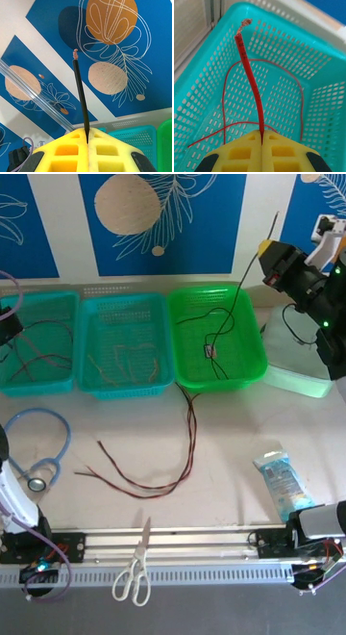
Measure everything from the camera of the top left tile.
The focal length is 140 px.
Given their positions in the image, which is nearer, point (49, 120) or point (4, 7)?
point (4, 7)

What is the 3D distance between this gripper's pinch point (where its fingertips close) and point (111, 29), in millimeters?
416

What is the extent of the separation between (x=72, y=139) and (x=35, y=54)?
0.655 m

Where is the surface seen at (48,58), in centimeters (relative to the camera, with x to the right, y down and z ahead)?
(-17.3, -12.7, 64.4)

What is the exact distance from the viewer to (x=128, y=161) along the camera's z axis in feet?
0.189

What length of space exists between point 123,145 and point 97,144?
0.013 metres

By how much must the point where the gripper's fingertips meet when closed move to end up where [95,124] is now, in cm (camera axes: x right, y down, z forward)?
(5.5, 20.3, 77.3)

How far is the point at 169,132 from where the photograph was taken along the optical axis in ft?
1.813

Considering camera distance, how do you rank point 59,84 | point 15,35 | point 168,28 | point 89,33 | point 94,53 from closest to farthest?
1. point 168,28
2. point 89,33
3. point 94,53
4. point 15,35
5. point 59,84

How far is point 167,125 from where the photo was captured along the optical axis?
550 millimetres

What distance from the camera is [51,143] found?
0.073 metres

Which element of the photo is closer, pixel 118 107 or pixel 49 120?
pixel 118 107

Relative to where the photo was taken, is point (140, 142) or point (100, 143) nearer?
point (100, 143)

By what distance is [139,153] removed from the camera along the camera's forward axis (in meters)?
0.063

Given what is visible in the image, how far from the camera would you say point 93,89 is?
2.169ft

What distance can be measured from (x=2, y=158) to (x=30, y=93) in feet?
1.216

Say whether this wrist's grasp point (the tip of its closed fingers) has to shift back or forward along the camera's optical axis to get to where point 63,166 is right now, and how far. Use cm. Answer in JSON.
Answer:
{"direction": "back", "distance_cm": 3.3}

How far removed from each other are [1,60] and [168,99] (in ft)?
2.846

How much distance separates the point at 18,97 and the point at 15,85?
0.251 ft

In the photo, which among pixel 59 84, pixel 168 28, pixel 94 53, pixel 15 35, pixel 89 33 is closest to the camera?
pixel 168 28

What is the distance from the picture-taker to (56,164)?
0.198ft

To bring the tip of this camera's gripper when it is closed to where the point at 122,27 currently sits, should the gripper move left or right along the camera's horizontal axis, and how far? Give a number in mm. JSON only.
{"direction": "right", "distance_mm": 109}

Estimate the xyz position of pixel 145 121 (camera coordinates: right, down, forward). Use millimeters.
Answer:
(284, 167, 663)

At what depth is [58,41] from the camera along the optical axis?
0.559 metres

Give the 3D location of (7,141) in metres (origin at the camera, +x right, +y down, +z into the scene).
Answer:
(-0.412, 0.293, 0.734)

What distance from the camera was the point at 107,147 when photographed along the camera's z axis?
72 mm

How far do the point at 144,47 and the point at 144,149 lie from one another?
45.7cm
